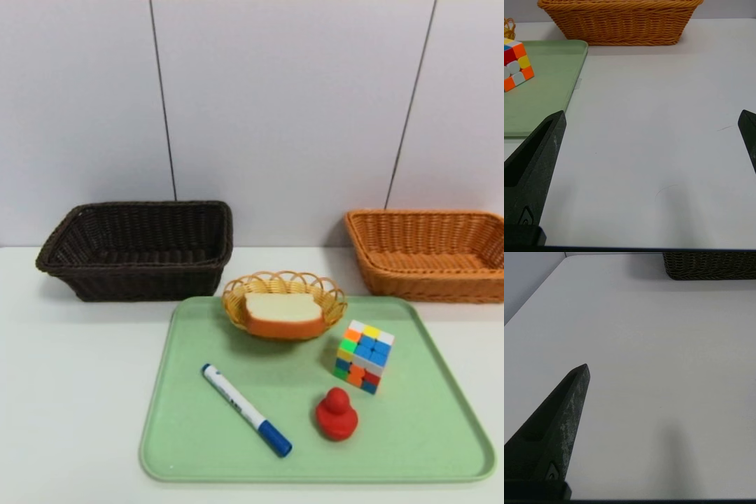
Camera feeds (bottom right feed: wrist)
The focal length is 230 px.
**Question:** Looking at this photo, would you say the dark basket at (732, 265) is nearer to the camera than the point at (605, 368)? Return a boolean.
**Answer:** false

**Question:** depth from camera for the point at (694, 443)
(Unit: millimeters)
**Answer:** 184 mm

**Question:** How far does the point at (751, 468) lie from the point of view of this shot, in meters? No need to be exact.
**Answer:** 0.16 m

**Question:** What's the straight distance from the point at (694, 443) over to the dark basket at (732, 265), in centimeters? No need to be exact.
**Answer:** 36 cm

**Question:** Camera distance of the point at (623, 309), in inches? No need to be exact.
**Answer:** 14 in

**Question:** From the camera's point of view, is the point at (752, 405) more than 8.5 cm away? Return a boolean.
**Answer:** true

